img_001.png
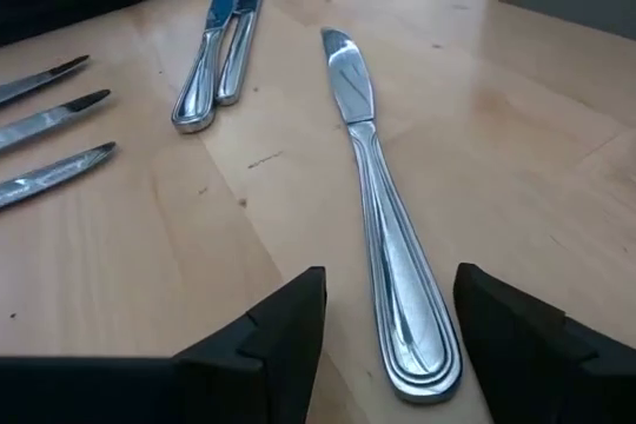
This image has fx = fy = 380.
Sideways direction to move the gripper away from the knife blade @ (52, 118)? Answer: right
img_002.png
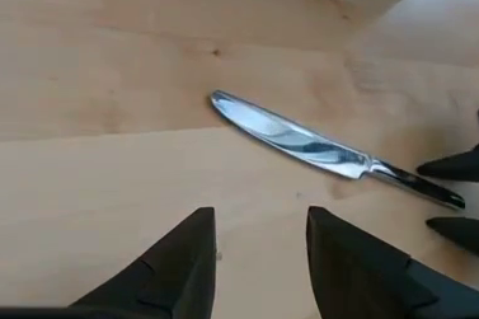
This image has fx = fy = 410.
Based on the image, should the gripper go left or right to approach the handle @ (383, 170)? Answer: right
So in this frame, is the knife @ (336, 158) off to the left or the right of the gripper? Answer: right
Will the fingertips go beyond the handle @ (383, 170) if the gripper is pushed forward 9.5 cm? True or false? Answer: false
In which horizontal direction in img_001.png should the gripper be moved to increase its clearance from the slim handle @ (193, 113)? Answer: right
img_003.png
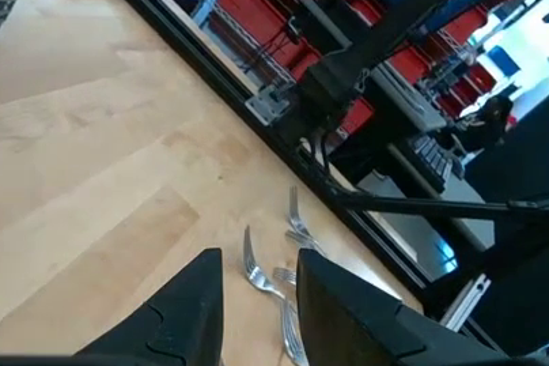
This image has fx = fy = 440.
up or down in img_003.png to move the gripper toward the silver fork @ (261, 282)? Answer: down
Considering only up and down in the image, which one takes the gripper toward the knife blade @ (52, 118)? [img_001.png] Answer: up
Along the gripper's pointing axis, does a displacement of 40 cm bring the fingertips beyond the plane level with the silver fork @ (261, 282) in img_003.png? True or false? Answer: true
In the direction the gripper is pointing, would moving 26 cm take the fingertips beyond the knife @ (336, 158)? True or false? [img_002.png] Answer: true
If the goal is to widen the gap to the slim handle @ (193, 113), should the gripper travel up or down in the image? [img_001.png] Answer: down
